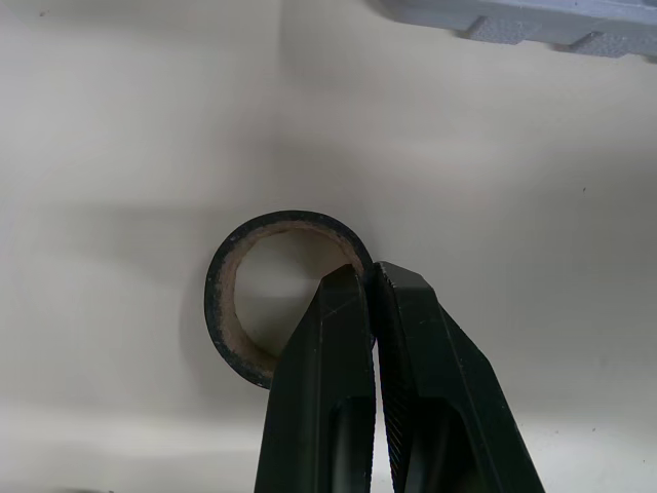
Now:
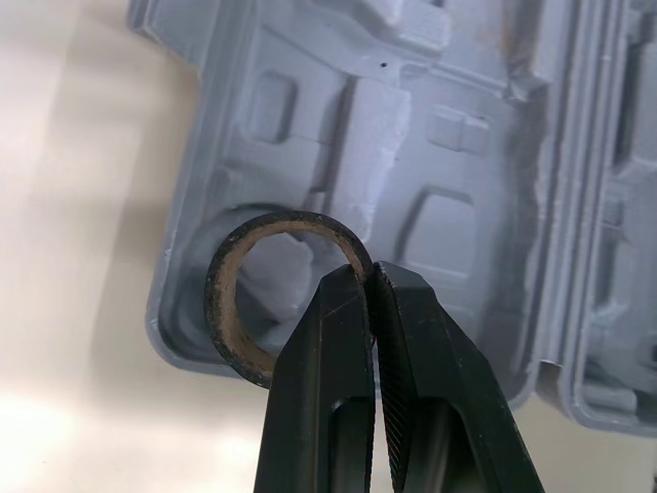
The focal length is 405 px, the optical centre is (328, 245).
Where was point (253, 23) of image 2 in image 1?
out of view
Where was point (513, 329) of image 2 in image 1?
out of view
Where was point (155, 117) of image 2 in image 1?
out of view
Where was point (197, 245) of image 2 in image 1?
moved
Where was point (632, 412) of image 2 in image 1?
out of view
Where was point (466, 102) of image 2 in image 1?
out of view
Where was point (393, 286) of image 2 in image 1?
on the gripper
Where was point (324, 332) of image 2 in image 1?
on the gripper
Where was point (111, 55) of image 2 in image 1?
out of view
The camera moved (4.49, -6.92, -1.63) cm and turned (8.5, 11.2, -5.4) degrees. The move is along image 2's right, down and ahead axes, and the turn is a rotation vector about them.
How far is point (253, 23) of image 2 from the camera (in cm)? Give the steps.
Same point in image 1: out of view, so can't triangulate
Depth ≈ 12.3 cm
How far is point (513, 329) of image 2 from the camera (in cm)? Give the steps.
Same point in image 1: out of view, so can't triangulate
Depth ≈ 13.4 cm
